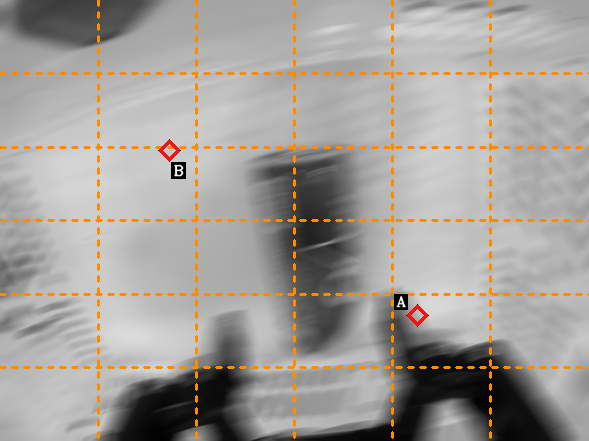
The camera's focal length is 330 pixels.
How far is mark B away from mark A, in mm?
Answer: 238 mm
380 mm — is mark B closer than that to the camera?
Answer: Yes
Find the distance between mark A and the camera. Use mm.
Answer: Somewhere near 266 mm.
